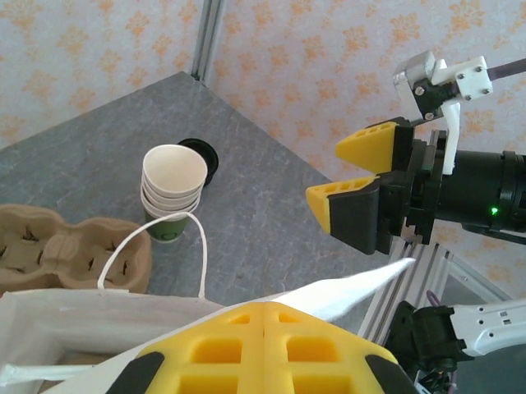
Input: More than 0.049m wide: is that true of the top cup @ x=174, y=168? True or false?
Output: True
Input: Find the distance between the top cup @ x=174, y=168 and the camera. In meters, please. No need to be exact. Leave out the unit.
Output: 0.45
